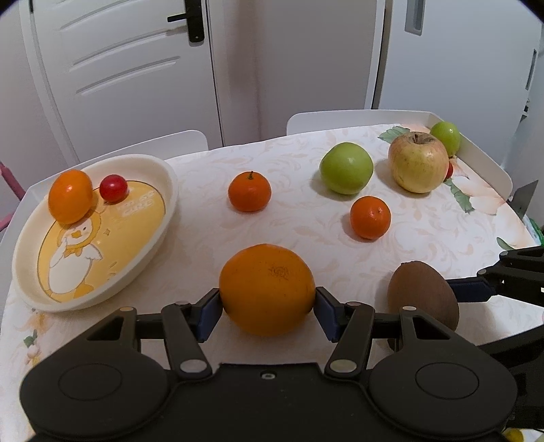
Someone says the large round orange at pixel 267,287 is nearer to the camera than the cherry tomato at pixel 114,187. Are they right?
yes
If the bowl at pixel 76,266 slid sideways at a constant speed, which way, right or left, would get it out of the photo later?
right
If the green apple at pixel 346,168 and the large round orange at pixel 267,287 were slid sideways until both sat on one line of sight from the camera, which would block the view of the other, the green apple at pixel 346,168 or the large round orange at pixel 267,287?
the large round orange
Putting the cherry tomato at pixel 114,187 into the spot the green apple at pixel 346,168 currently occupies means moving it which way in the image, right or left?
right
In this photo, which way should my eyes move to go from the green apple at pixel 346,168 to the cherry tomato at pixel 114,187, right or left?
left
